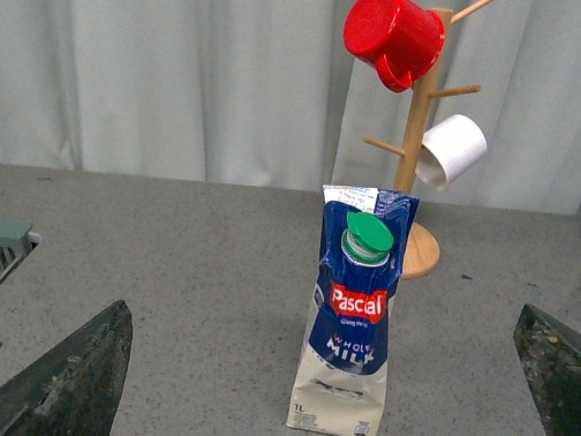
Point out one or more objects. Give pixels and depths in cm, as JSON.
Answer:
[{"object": "milk", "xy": [353, 320], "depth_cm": 28.2}]

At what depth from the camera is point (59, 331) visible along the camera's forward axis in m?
0.446

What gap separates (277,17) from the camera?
596 mm

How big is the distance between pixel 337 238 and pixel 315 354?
0.280 feet

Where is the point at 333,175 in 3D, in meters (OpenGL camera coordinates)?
(0.065, 0.063, -0.700)

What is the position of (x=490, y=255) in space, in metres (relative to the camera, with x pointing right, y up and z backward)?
(0.266, -0.050, -0.616)

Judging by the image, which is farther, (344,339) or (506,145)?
(506,145)

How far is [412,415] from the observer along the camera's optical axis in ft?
1.298

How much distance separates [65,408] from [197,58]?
2.043 ft

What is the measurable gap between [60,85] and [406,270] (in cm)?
56.1

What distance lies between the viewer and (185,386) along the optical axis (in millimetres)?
401

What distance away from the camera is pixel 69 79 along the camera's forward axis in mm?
669

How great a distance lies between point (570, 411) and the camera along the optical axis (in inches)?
3.29

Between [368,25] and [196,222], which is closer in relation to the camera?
[368,25]

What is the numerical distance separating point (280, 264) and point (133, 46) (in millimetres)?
362

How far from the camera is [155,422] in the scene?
36.8 centimetres

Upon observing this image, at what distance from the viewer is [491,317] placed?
0.512m

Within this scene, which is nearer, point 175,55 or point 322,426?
point 322,426
